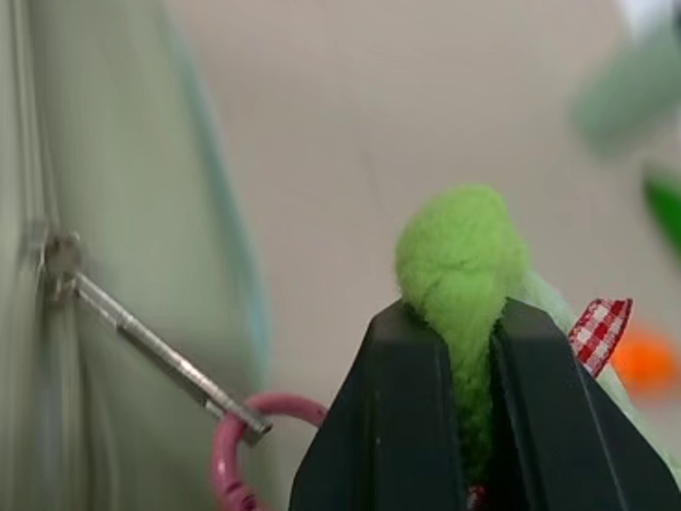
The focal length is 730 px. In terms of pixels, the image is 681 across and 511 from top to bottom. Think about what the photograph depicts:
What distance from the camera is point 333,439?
7.1cm

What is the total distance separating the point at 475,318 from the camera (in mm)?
79

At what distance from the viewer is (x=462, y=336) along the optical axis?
0.257ft

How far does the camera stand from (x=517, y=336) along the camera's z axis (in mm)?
78

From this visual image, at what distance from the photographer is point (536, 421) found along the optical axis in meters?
0.067

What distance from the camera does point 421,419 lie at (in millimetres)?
67

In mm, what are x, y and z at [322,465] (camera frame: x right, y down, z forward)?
(-2, 20, 69)

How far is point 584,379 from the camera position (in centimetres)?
7.4

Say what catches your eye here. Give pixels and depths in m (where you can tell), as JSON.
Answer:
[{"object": "green plush keychain", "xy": [460, 262], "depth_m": 0.083}, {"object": "pink ring", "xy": [246, 469]}]

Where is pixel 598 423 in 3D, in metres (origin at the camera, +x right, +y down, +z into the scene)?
(0.024, 0.016, 0.068)

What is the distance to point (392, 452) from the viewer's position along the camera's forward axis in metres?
0.064
